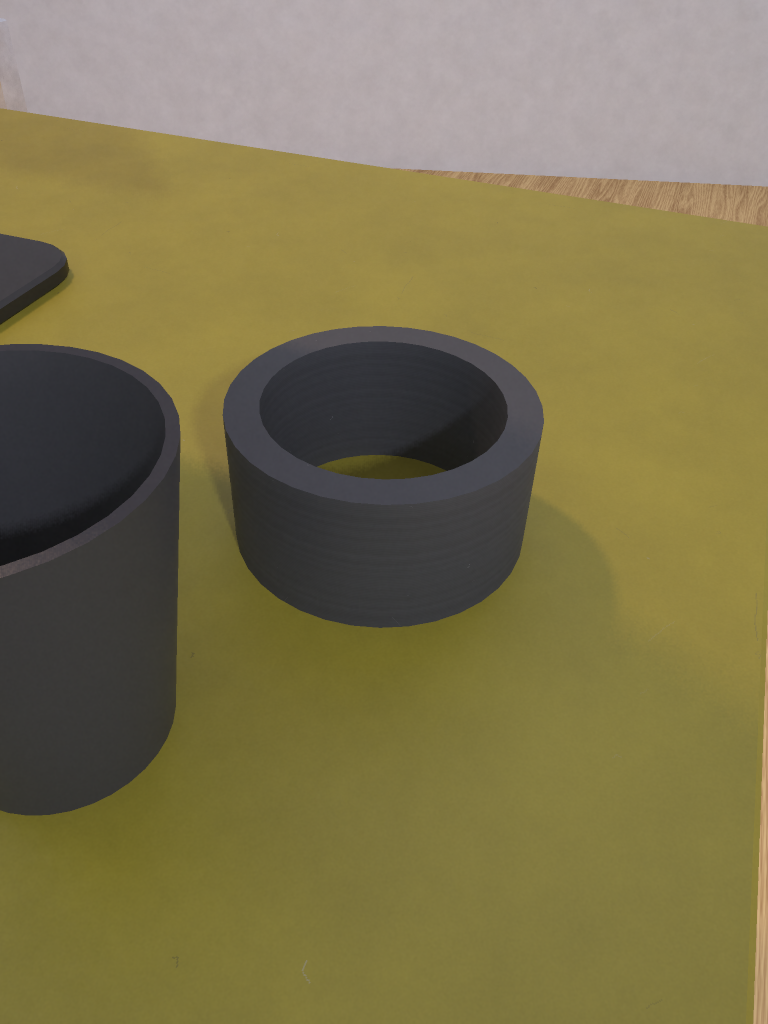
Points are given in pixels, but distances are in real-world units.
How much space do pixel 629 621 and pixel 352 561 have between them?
0.089 m

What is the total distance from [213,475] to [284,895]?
158 millimetres

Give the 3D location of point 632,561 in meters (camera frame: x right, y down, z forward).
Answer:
(0.082, 0.016, 0.282)

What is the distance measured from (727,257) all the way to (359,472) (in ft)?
0.921

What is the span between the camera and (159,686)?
205 mm

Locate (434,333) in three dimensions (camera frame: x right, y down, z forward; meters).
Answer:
(0.018, -0.062, 0.297)

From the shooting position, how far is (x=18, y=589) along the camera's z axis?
0.484 ft

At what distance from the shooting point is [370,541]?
9.22 inches

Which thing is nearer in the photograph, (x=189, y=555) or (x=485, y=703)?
(x=485, y=703)

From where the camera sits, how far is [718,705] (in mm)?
238

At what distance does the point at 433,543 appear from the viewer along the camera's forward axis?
0.779 feet

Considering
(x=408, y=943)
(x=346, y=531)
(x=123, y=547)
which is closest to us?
(x=123, y=547)

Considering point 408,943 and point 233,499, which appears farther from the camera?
point 233,499

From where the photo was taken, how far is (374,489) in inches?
9.07

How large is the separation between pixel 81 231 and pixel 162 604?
0.355 m

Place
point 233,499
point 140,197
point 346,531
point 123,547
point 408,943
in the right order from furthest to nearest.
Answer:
point 140,197 → point 233,499 → point 346,531 → point 408,943 → point 123,547

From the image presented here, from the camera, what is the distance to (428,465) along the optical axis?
0.319 meters

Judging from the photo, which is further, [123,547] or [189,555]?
[189,555]

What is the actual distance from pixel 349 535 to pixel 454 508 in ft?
0.097

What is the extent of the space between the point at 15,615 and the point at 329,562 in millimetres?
104

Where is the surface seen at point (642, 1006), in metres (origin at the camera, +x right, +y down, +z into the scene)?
(0.054, 0.103, 0.178)

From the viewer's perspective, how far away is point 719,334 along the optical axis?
0.402 metres

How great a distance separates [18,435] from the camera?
211 millimetres
